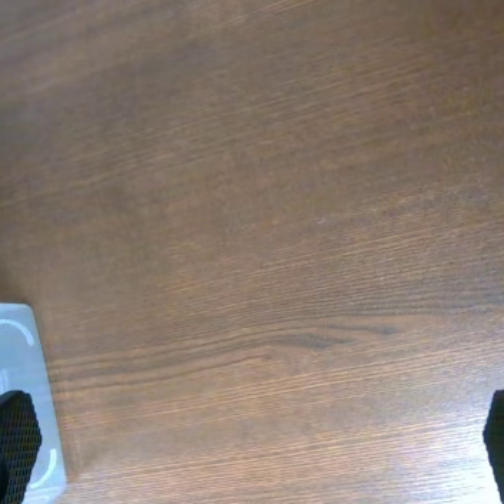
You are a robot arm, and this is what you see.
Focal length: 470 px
**Question:** Where's the container at 3,348 relative to the claw, left or right?
**Answer:** left

